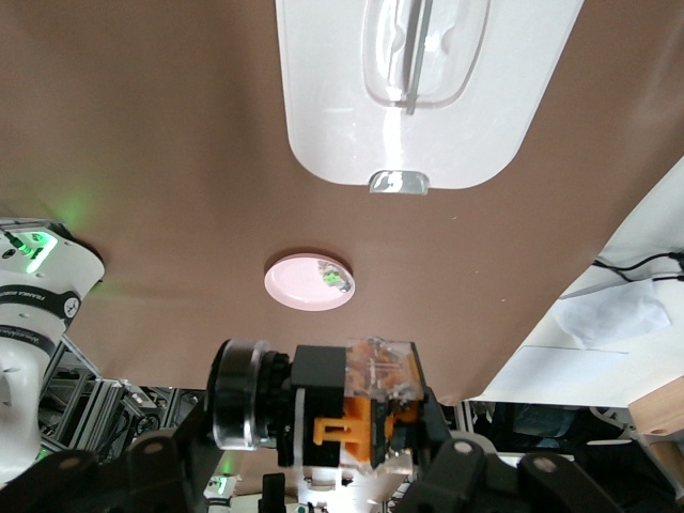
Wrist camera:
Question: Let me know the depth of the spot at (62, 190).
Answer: 68 cm.

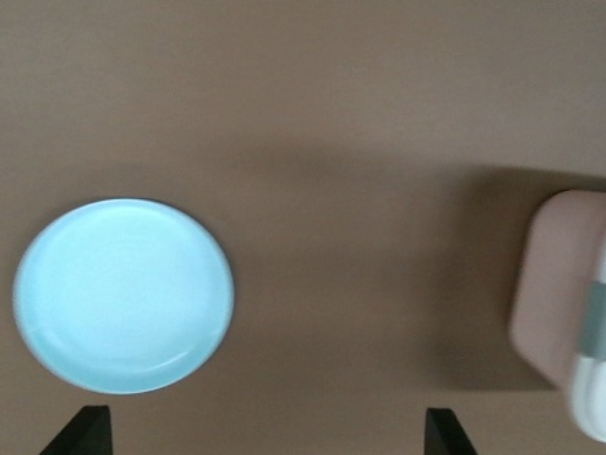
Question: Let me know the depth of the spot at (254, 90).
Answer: 48 cm.

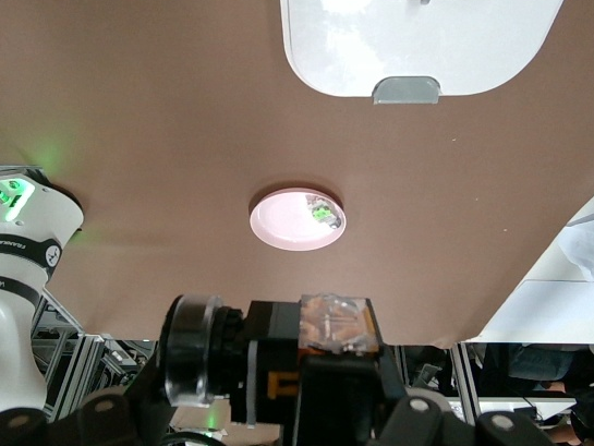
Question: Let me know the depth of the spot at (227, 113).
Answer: 63 cm.

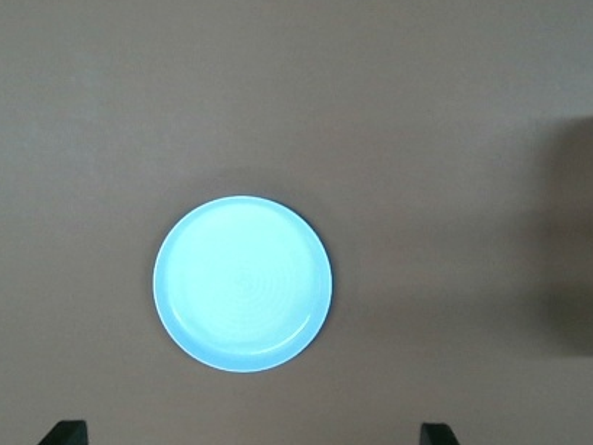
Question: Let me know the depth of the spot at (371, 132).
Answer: 59 cm.

